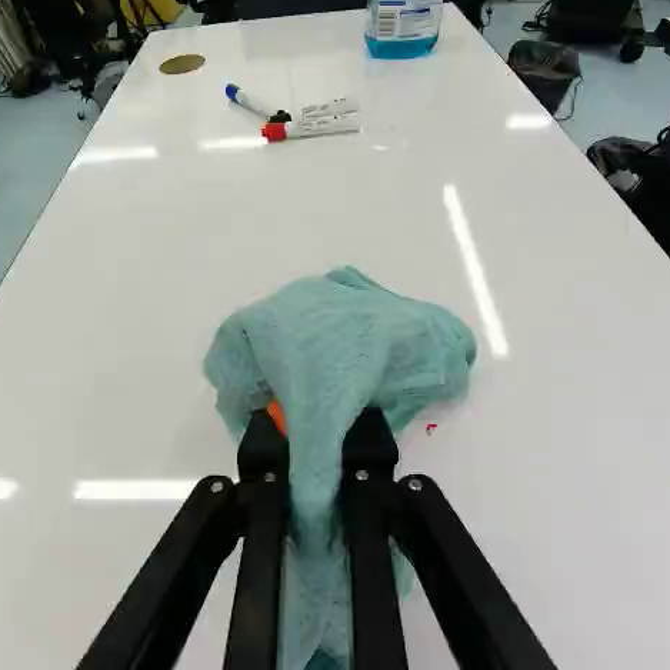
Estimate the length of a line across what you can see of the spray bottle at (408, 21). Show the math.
Physical size ≈ 10.7 cm
Edge pixels: (367, 21), (440, 21)
Size in the image = 440 − 367 = 73 px
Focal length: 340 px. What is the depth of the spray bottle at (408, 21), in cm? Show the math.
Depth = focal length × physical size ÷ size in the image = 340 × 10.7 ÷ 73 = 49.8 cm
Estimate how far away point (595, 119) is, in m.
1.851
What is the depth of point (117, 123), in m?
0.474
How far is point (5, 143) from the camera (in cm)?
208.6
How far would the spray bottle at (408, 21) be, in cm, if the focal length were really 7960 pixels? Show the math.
Depth = focal length × physical size ÷ size in the image = 7960 × 10.7 ÷ 73 = 1166.7 cm
